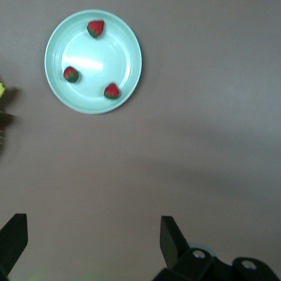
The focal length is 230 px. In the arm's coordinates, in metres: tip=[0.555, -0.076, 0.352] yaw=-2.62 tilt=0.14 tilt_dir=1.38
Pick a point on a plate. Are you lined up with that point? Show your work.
Plate: at (118, 34)
Spot straight below the gripper: (118, 140)
Gap right in the image ~ 0.005 m
Gap up in the image ~ 0.218 m
Image right, in the arm's axes = (cos(yaw), sin(yaw)) = (cos(-2.62), sin(-2.62)) = (-0.867, -0.498)
Image up, in the arm's axes = (-sin(yaw), cos(yaw)) = (0.498, -0.867)
Move = gap right * image right + gap up * image up = 0.005 * (-0.867, -0.498) + 0.218 * (0.498, -0.867) = (0.104, -0.191) m
Goal = tip + move = (0.555, -0.076) + (0.104, -0.191) = (0.659, -0.267) m
Length of the move = sqrt(0.104**2 + (-0.191)**2) = 0.217 m
Lined up (within 0.02 m)? 0.217 >= 0.02, so no
